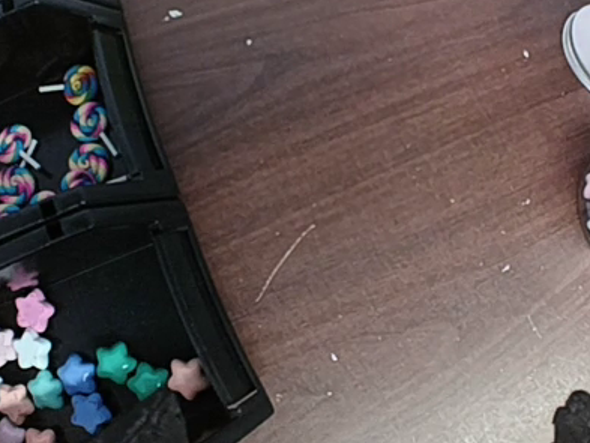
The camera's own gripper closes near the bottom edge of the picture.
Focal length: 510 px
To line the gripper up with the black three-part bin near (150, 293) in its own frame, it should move 4.8 inches to the left and 3.3 inches down.
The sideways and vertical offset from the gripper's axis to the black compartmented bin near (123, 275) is 5.4 inches to the left and 3.0 inches down.
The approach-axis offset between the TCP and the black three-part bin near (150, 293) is 5.5 inches.
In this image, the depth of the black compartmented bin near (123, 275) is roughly 10.0 inches.
